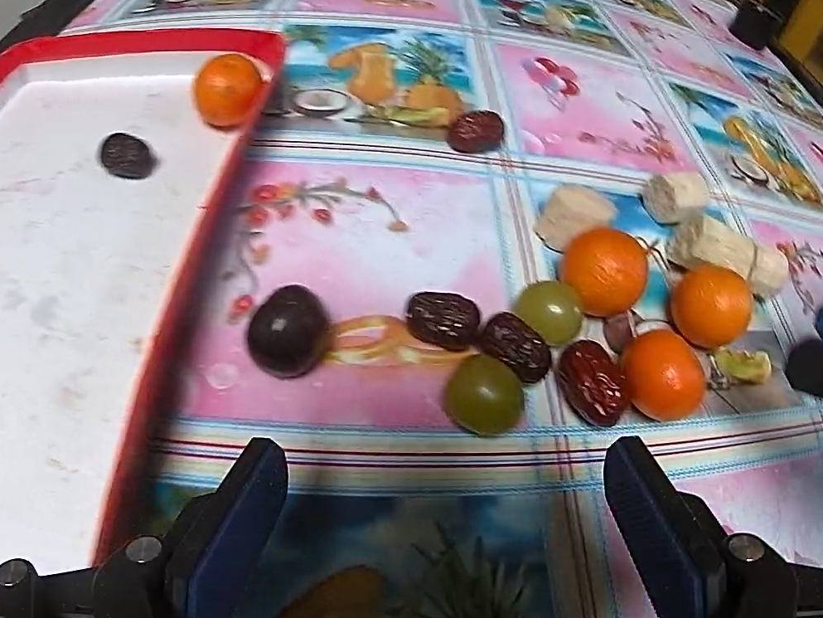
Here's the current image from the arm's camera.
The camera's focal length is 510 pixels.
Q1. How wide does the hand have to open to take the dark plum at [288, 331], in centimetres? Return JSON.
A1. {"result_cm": 2.9}

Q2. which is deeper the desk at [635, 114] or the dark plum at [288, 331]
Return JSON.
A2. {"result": "desk"}

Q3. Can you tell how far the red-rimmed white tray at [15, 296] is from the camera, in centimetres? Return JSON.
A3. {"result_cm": 15.1}

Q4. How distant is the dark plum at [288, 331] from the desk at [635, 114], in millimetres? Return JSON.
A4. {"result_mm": 273}

